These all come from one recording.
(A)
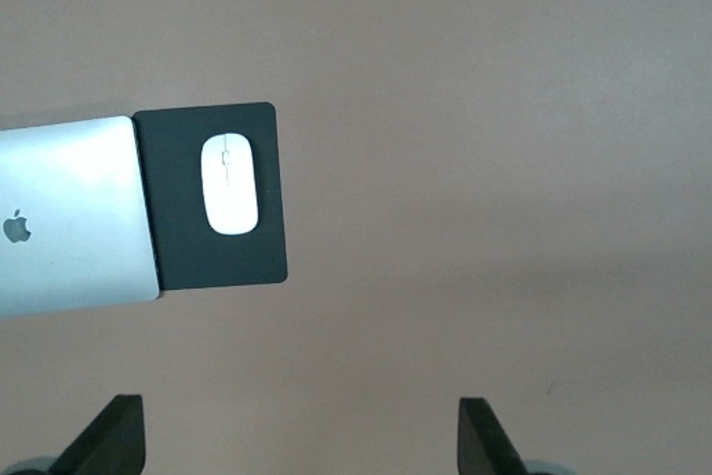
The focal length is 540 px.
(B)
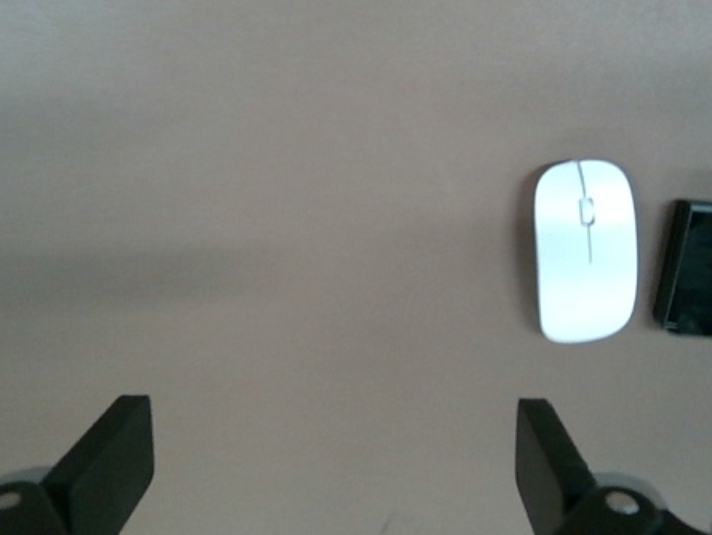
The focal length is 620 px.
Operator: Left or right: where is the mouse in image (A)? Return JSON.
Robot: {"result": "left"}
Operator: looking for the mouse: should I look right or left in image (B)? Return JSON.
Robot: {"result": "right"}
